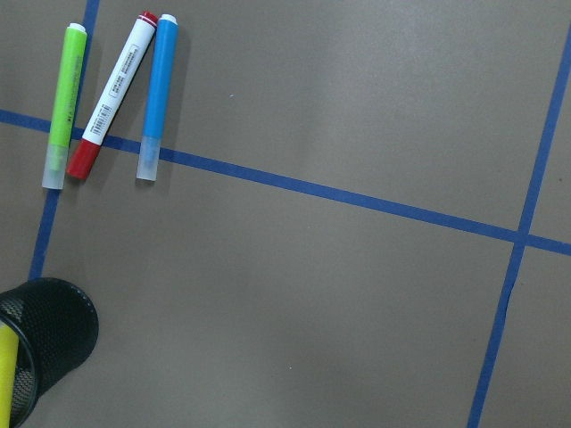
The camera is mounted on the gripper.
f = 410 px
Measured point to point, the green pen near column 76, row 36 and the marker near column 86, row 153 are 9.3 centimetres apart.
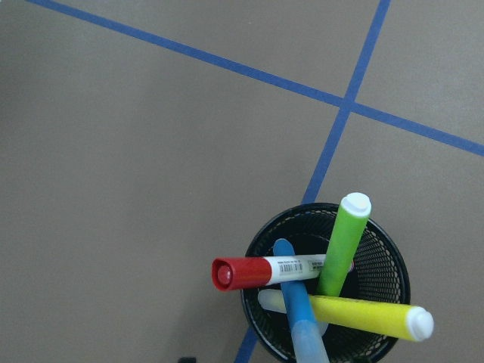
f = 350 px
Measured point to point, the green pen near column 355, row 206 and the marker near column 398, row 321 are 5.7 centimetres apart.
